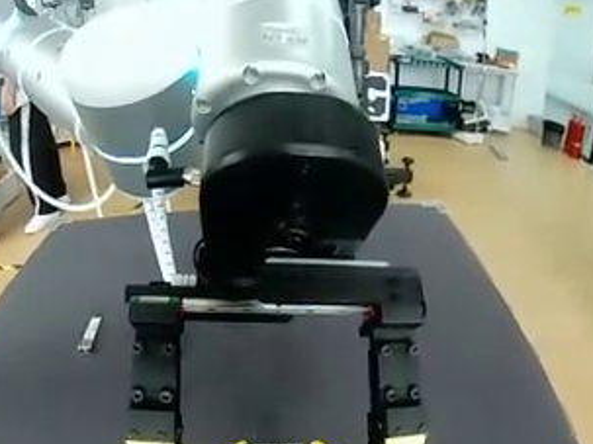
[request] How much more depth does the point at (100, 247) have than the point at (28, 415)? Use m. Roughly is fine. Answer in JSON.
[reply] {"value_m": 0.27}
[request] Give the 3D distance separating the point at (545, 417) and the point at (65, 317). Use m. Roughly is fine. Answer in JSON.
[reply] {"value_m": 0.54}
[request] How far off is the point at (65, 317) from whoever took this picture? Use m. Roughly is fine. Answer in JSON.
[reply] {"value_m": 0.44}
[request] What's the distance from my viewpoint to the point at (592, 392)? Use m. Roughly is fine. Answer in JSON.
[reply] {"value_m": 1.10}
